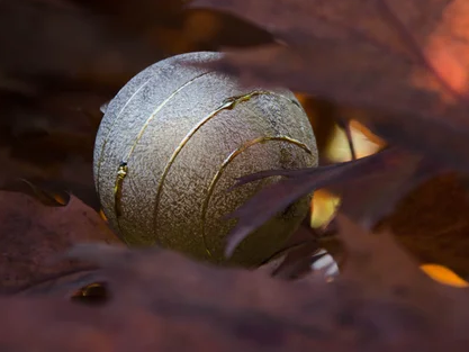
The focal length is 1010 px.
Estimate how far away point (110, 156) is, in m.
0.294
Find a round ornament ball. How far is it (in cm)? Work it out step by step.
Pixel: (197, 158)
Endpoints: (93, 155), (316, 164)
Size in the image = sqrt((316 - 93)^2 + (164 - 155)^2) = 223 px
Physical size ≈ 6.4 cm
Depth = focal length * physical size / size in the image = 1010 * 6.4 / 223 = 29.0 cm
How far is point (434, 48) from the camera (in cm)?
20.8
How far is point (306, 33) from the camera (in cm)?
20.8
